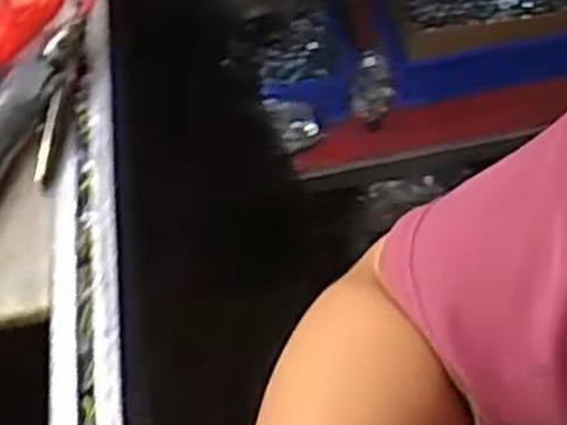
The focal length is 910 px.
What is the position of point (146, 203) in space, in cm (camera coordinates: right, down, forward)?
(-20.0, -1.3, 133.9)

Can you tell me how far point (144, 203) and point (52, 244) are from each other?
2.482 feet

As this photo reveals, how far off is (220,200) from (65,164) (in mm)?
737

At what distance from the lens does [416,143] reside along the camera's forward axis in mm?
1213

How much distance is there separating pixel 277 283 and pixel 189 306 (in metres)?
0.145

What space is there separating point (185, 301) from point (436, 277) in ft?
3.876

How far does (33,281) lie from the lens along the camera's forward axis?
1.856 feet

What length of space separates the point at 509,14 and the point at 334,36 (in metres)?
0.238

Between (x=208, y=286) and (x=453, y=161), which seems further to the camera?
(x=208, y=286)

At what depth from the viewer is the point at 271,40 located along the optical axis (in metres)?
1.263

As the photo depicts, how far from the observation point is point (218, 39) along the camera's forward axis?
1.240m

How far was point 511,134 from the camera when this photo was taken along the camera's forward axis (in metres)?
1.206

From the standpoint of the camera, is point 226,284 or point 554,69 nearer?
point 554,69

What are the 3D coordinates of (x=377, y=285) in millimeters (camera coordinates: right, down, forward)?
(35, 27, 342)

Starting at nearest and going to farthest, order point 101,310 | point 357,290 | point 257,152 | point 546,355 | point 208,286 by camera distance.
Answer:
point 546,355, point 357,290, point 101,310, point 257,152, point 208,286

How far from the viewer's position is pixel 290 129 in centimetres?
119.5

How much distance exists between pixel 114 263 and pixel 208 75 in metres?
0.708

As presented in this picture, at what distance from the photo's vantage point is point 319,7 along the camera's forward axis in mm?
1281

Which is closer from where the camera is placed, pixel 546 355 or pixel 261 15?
pixel 546 355

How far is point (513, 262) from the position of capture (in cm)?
28.2

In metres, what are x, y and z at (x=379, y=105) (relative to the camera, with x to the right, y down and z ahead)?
(0.129, -0.144, 1.225)

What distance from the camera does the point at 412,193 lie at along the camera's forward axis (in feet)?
4.121

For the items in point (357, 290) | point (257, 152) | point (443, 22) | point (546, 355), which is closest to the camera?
point (546, 355)
